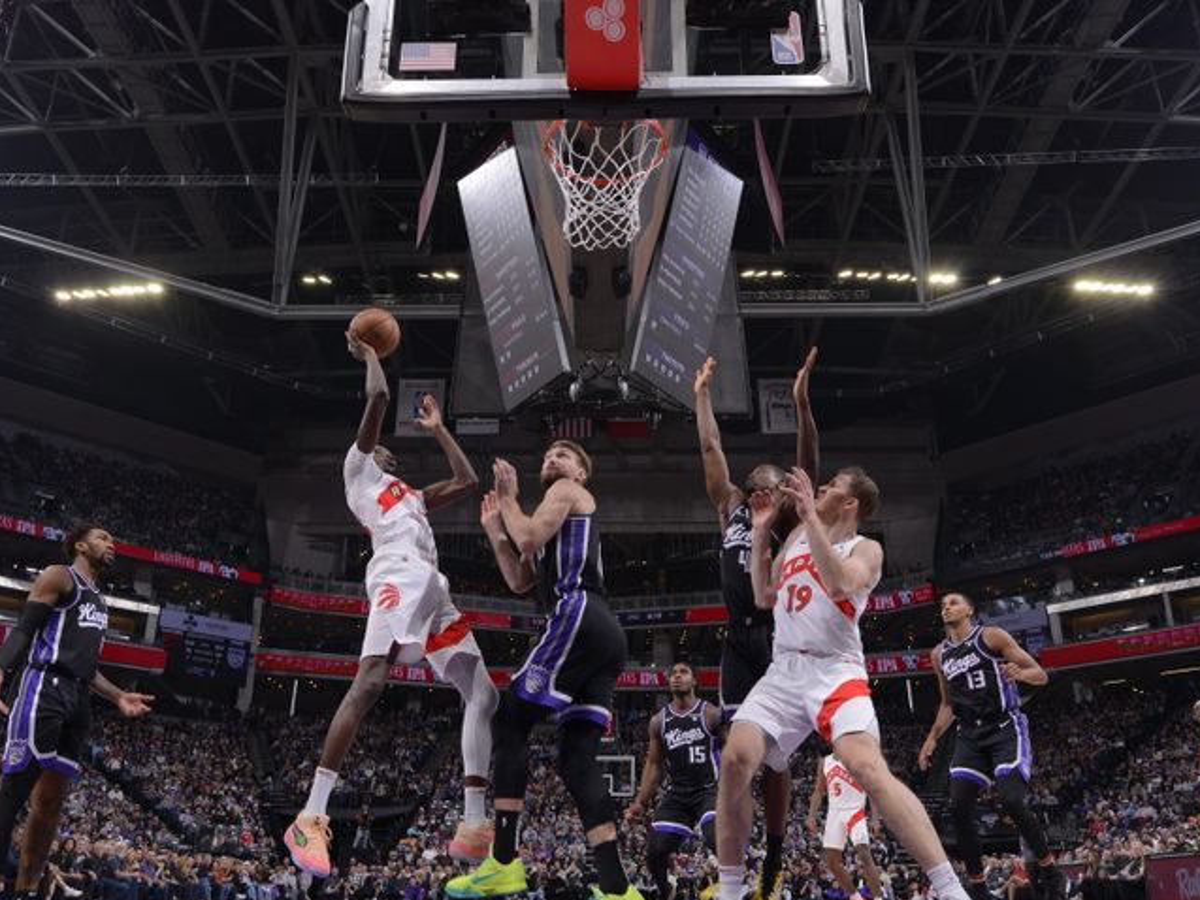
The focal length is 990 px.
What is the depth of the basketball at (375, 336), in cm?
528.1
